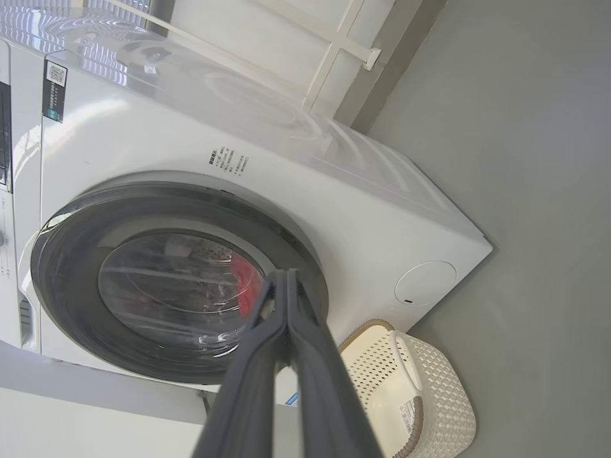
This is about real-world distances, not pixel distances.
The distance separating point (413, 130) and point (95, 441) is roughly 189.5 cm.
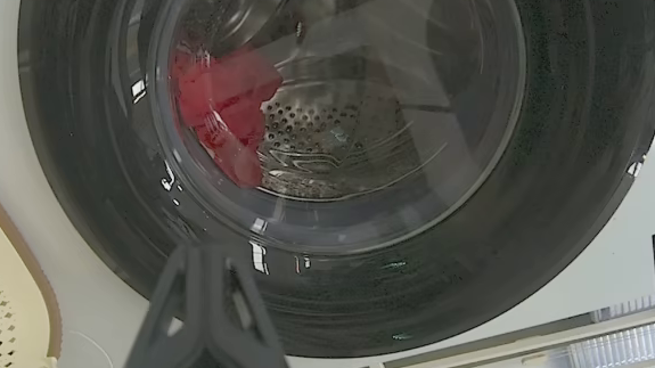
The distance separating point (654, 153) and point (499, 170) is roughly 12.4 cm.
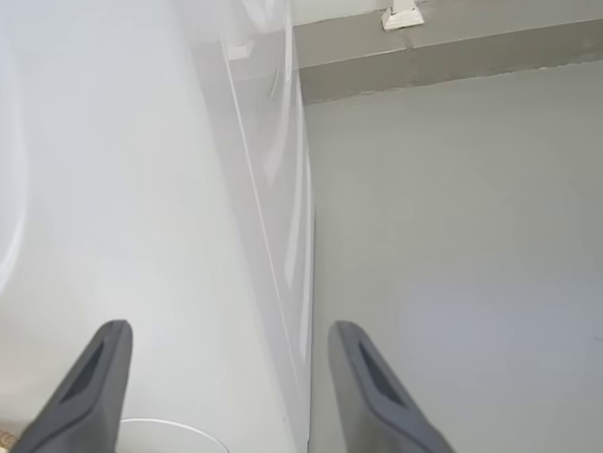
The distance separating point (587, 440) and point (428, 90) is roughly 61.0 cm.
